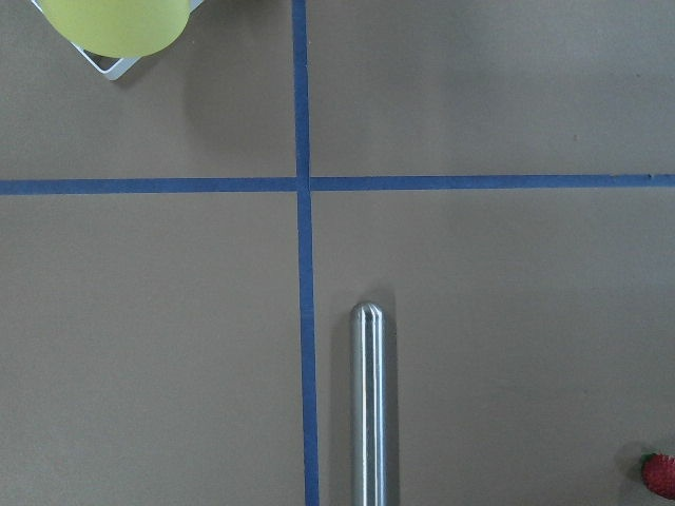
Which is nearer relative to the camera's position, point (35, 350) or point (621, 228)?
point (35, 350)

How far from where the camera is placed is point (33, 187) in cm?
32.9

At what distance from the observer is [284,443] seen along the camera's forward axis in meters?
0.345

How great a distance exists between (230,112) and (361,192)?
0.108 m

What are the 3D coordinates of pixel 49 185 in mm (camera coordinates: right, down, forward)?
(-195, -48, 330)

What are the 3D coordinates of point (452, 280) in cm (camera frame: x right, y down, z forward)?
(8.4, 1.8, 35.9)

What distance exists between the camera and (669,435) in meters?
0.376

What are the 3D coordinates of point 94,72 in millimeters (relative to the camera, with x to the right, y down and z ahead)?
(-166, -126, 334)

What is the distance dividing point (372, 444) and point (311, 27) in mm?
299

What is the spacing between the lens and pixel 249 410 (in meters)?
0.343

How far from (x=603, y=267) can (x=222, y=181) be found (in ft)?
0.953

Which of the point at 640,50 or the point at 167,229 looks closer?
the point at 167,229

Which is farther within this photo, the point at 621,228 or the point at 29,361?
the point at 621,228

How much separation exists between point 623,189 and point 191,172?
1.056ft

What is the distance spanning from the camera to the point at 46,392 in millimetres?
329

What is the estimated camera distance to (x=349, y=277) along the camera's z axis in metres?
0.351

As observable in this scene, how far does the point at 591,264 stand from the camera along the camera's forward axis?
371 mm

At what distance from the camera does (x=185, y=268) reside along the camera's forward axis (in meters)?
0.339

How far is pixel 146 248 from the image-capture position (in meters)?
0.337

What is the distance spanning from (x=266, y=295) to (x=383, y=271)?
0.085 metres

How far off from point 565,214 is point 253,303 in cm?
24.1
